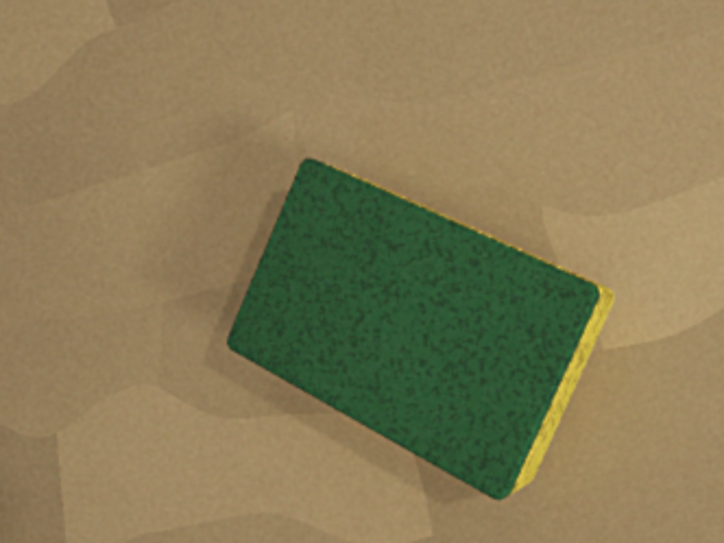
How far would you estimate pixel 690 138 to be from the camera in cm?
24.2

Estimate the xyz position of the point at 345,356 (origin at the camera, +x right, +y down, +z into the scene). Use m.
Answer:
(-0.004, 0.024, 0.251)

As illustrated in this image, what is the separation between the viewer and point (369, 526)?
0.907 feet

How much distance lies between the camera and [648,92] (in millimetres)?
248

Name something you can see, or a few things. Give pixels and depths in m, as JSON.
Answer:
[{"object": "sponge", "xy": [419, 326], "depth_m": 0.242}]

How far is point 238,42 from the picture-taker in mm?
310

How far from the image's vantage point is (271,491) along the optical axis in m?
0.292

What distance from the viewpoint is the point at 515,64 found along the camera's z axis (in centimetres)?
26.6

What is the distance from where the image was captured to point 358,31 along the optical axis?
29.0 centimetres

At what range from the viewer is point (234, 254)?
0.999ft
